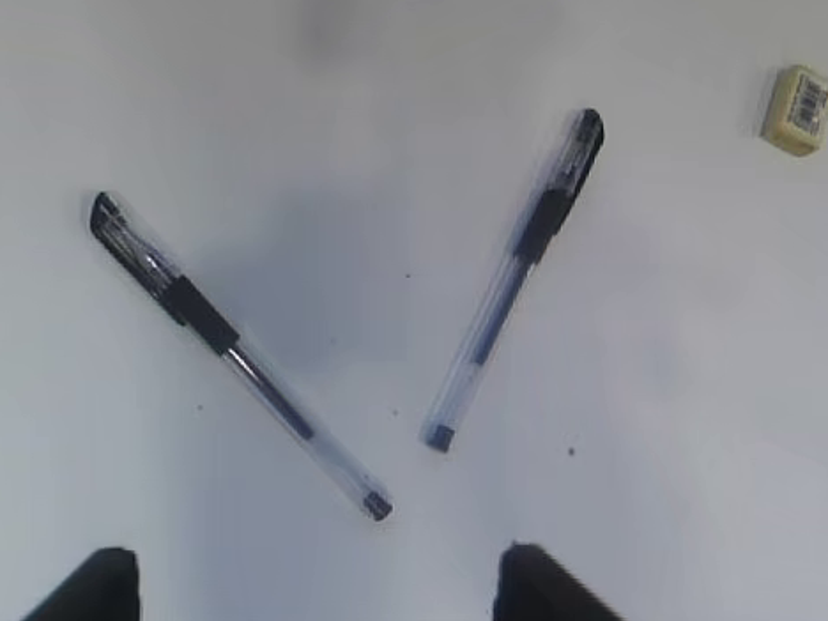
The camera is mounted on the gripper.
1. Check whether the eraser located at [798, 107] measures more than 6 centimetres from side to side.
No
